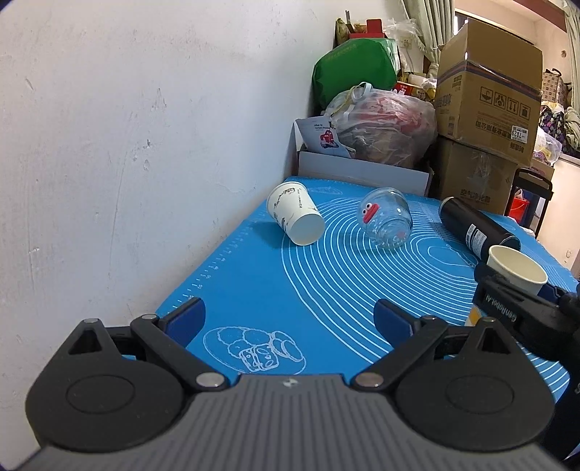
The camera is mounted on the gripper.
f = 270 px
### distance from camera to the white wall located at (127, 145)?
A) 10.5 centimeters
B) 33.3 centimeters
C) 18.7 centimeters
C) 18.7 centimeters

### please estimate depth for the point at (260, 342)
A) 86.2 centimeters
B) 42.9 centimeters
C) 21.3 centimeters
C) 21.3 centimeters

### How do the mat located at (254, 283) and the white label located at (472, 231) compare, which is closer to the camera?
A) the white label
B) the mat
B) the mat

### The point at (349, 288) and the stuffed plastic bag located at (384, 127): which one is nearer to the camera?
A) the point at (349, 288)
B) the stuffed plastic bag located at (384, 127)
A) the point at (349, 288)

